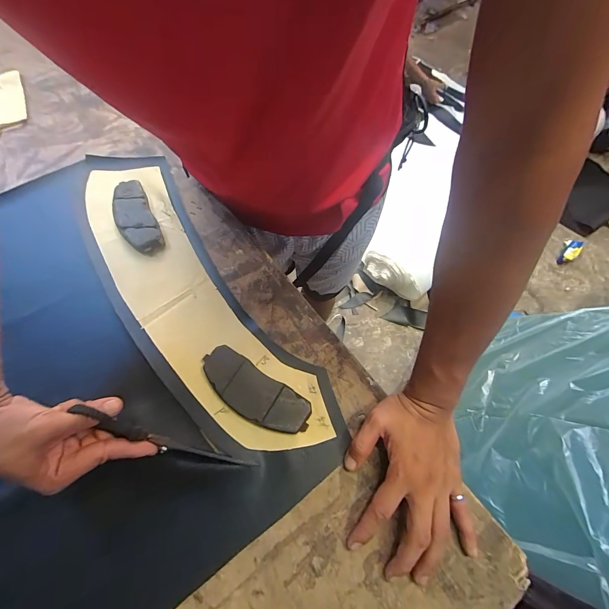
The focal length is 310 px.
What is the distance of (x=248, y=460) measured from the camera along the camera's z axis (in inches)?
13.29

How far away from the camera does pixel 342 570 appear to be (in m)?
0.30

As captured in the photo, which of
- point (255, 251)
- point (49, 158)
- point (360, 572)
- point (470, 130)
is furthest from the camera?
point (49, 158)

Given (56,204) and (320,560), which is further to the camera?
(56,204)

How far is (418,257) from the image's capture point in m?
1.19

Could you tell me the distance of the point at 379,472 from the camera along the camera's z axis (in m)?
0.34

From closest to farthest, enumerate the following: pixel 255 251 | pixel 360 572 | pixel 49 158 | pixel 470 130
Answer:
pixel 470 130 → pixel 360 572 → pixel 255 251 → pixel 49 158

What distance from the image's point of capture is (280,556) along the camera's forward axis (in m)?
0.31

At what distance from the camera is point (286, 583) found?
0.30 metres

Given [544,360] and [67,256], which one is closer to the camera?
[67,256]

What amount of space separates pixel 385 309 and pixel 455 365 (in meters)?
1.10

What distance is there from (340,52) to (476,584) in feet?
1.51

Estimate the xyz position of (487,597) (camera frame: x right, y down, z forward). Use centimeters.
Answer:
(17.3, 27.7, 28.9)

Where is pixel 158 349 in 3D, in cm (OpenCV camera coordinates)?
(-18.6, 5.8, 38.9)

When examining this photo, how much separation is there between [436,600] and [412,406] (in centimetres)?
17.6

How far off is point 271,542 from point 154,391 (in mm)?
209

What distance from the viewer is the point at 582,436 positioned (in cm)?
65.0

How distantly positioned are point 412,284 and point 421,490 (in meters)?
1.04

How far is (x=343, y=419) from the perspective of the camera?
0.36m

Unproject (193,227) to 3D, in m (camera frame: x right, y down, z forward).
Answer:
(-0.171, -0.119, 0.470)

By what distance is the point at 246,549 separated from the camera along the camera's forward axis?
0.31m

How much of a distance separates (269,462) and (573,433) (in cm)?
71.5
